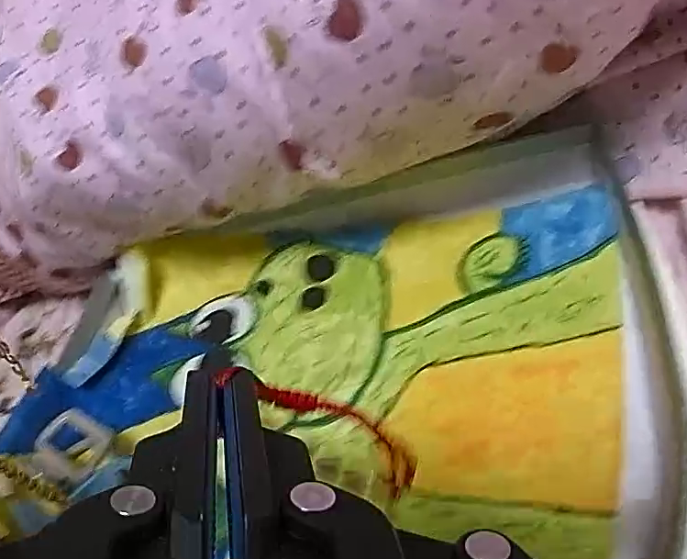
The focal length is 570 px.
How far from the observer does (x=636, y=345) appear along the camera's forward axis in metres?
0.225

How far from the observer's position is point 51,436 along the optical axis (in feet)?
0.983

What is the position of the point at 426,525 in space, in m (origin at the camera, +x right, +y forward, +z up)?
(0.038, 0.214, -0.099)

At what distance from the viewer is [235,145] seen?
0.262 metres

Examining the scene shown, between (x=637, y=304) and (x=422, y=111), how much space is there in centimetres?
13.0

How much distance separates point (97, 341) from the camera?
0.369 metres

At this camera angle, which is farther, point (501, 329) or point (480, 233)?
point (480, 233)

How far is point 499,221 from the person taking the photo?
0.307 metres

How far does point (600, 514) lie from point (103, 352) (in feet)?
1.049

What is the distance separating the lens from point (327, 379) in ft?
0.948

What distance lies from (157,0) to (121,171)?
96mm

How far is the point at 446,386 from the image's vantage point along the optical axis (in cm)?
25.8

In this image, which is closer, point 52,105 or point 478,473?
point 478,473

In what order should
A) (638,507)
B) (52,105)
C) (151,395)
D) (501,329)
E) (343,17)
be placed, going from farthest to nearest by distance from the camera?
(151,395) → (52,105) → (501,329) → (343,17) → (638,507)

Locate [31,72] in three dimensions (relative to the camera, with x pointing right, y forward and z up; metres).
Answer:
(-0.196, 0.303, 0.134)

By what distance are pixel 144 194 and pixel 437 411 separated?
7.61 inches

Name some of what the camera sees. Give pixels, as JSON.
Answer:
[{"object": "red cord bracelet", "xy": [349, 417]}]

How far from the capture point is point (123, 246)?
0.370 m
